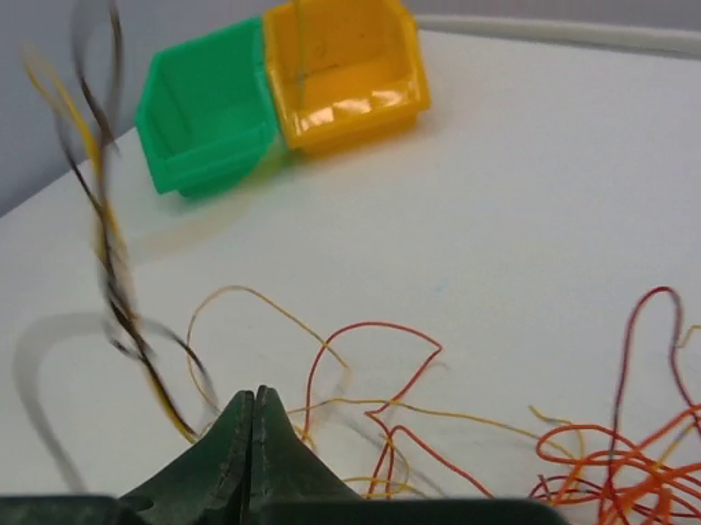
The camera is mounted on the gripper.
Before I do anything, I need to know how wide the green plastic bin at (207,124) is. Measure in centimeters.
About 12.1 cm.
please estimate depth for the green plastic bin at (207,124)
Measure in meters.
The depth is 0.582 m.
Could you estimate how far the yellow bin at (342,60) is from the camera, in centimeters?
Its depth is about 56.1 cm.
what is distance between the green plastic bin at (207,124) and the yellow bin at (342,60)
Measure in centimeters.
15.5 cm or so.
